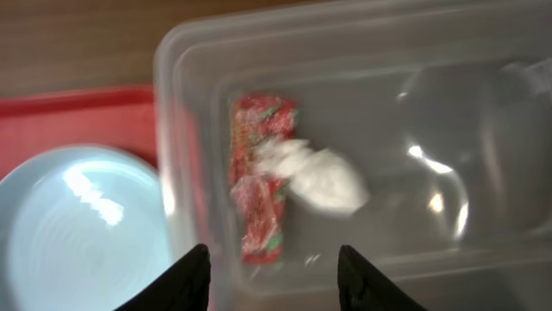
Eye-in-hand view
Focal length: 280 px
### Fingertips to the light-blue plate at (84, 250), what's the distance?
22.1 cm in a straight line.

### What is the distance between the camera and the red wrapper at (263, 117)?
The red wrapper sits about 22.9 cm away.

### Please state the horizontal and vertical adjustment that aligns the gripper's axis with the red wrapper.
The move is 0.9 cm left and 0.3 cm up.

